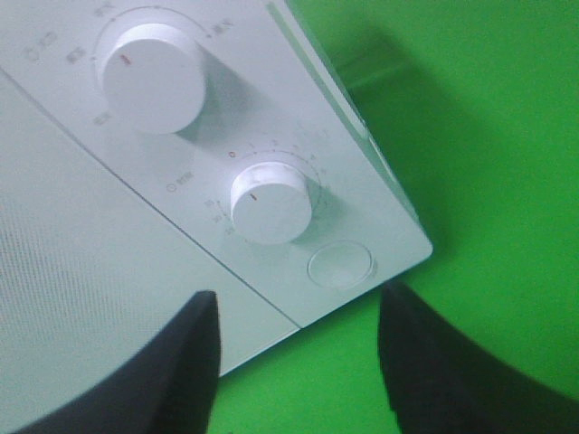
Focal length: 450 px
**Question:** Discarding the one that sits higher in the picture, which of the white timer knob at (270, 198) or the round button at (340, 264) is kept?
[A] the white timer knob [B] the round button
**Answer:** B

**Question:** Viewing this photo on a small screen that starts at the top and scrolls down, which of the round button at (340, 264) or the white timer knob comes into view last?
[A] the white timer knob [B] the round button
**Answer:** B

